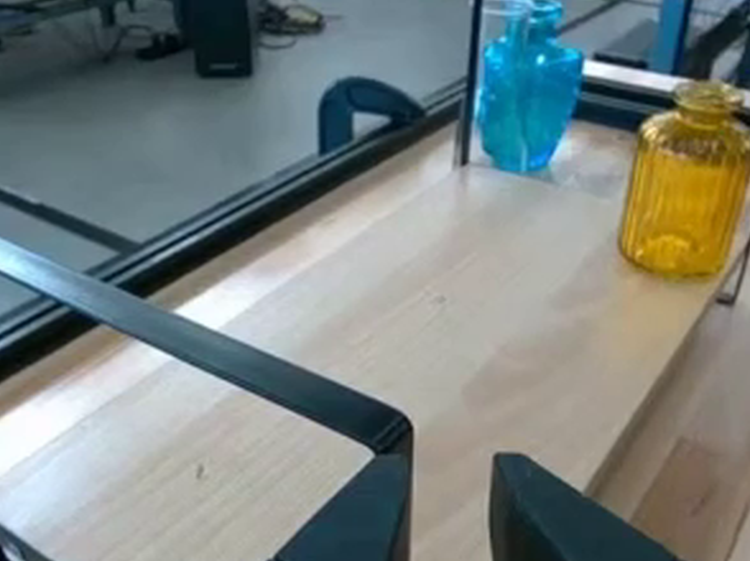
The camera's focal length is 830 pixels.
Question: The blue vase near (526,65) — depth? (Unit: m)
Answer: 0.630m.

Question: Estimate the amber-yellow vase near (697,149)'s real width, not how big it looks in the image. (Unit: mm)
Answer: 60mm.

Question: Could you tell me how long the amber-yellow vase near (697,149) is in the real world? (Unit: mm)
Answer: 105mm.

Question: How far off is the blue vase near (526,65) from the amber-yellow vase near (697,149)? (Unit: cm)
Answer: 23.7cm.

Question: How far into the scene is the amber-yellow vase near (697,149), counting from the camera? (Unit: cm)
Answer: 42.9cm.

